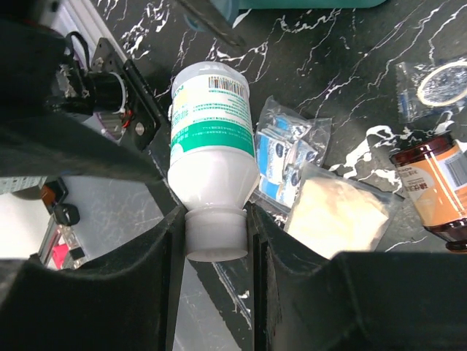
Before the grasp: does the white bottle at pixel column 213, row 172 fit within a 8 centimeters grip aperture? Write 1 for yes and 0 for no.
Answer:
1
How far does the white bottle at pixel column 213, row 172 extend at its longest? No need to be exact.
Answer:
roughly 10 centimeters
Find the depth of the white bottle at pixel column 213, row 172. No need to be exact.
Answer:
roughly 13 centimeters
